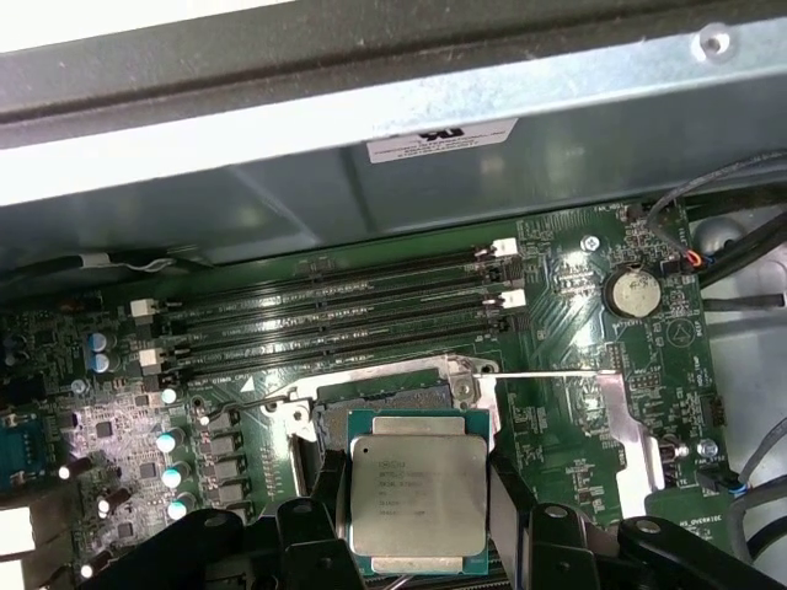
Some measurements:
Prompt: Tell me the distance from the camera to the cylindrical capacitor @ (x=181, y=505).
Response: 8.1in

